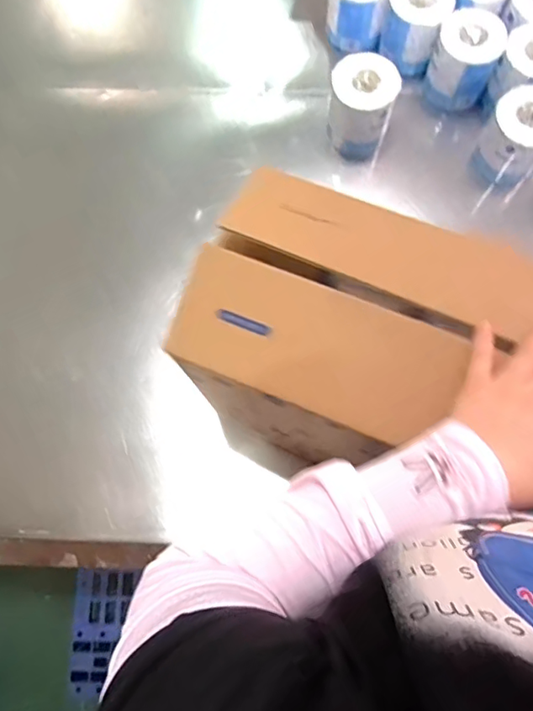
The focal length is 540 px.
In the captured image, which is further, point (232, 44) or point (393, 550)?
point (232, 44)

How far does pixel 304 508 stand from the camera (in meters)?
0.362

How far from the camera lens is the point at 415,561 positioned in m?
0.260

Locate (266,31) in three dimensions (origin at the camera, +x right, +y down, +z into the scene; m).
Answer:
(-0.001, -0.905, 1.498)

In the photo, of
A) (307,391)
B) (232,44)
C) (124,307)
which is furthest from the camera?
(232,44)

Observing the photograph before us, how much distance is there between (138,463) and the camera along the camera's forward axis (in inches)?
30.96

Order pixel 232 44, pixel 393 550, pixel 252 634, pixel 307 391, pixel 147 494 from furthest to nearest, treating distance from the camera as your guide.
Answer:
pixel 232 44
pixel 147 494
pixel 307 391
pixel 393 550
pixel 252 634

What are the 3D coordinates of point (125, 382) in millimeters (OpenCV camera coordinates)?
(-215, 42, 820)

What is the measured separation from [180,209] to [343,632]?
2.655 feet

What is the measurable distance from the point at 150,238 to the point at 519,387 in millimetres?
702

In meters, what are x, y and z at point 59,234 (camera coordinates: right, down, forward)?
(-0.363, -0.213, 0.939)

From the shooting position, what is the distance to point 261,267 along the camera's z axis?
0.459 meters

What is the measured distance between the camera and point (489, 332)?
0.429 m

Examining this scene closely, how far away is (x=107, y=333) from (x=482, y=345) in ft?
2.060

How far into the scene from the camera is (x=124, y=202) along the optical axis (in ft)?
3.087

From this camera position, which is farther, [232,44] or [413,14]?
[232,44]

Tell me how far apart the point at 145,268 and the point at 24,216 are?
0.750 feet

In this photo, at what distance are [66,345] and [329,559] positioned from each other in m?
0.650

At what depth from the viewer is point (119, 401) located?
81.2cm

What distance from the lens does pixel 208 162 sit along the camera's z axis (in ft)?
2.986

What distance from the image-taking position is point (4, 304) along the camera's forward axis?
2.982ft

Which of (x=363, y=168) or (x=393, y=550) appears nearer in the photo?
(x=393, y=550)

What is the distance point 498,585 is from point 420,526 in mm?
109
